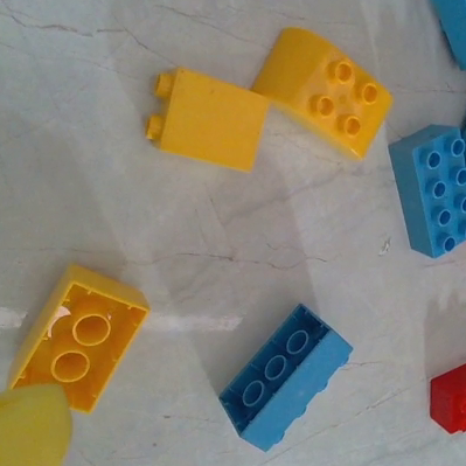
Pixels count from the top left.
**Question:** In a horizontally flipped copy of this photo, which side would the blue brick at [284, 376] be on compared with the small red brick at [461, 394], right or left?
**Answer:** Right

**Question:** If crop_x is updated from the small red brick at [461, 394]'s center x to the yellow brick at [81, 335]'s center x, does the crop move toward the right or left?
**Answer:** Left

**Question:** Which way would a fan aimed from the blue brick at [284, 376] at the yellow brick at [81, 335] push the air, right or left as seen by the camera?
**Answer:** Left

